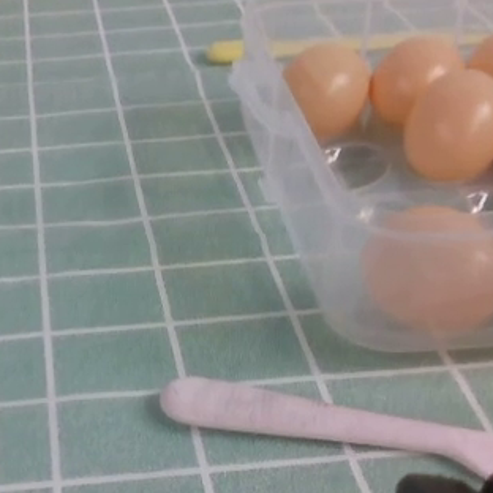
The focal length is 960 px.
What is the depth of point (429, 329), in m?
0.339
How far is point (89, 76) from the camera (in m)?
0.586
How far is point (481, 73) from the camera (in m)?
0.441
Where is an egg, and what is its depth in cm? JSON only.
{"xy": [459, 119], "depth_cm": 42.6}
